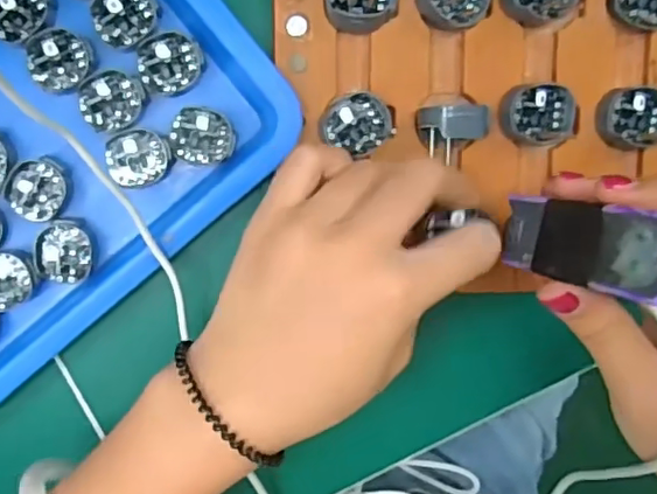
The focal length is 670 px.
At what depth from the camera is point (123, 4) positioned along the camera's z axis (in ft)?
0.90

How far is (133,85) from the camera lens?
0.921 feet

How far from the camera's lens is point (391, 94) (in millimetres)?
291

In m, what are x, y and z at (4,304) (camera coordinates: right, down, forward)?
(-0.147, 0.026, 0.287)

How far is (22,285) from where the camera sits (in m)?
0.29

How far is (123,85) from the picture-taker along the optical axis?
28.0 cm

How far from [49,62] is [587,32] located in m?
0.23

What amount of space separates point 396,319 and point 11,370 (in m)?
0.17

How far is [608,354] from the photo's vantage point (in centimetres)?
24.2

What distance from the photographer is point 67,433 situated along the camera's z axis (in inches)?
12.13

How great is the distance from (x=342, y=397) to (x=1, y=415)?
0.17 m

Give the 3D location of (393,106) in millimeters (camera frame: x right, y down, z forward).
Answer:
(26, -60, 292)

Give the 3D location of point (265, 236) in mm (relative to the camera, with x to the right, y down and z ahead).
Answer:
(-24, -4, 238)

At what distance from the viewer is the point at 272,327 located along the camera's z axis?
22.8 cm

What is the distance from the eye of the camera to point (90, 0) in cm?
27.3

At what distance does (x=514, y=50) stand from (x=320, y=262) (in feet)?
0.45

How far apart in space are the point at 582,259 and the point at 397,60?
11.7cm

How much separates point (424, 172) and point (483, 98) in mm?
74
